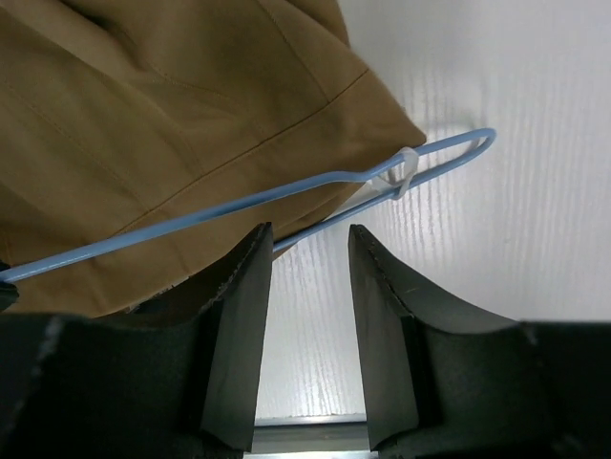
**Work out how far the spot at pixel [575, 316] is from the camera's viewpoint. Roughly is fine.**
9in.

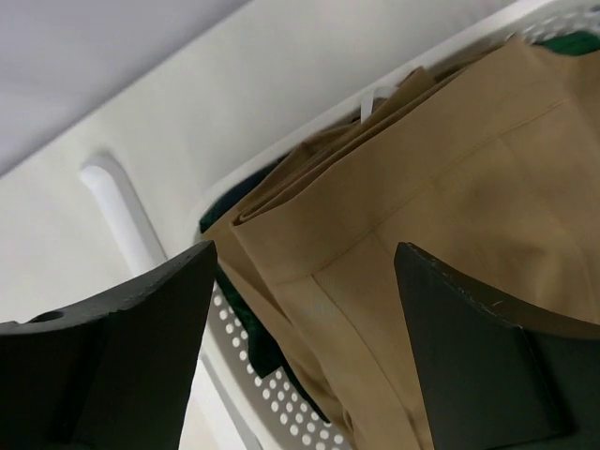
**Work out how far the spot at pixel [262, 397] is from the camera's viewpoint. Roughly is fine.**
11in.

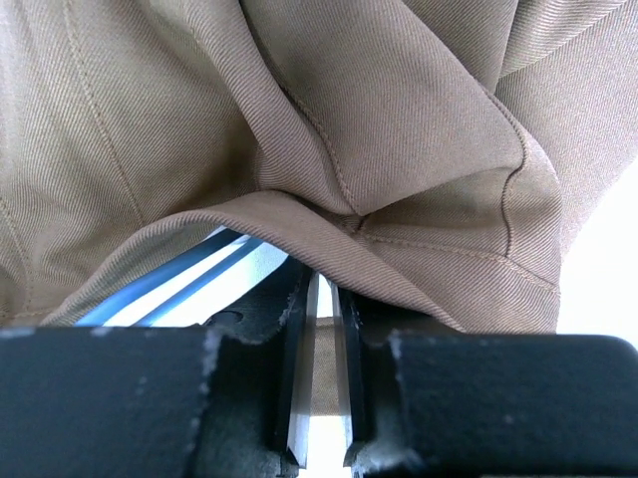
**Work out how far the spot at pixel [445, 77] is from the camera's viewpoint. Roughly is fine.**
6in.

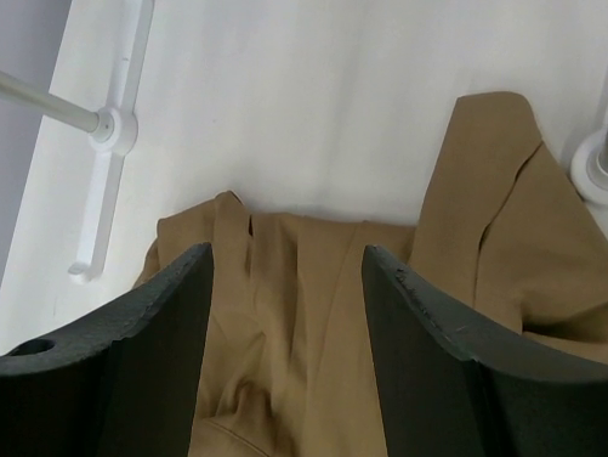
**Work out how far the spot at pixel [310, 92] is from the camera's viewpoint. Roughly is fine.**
19in.

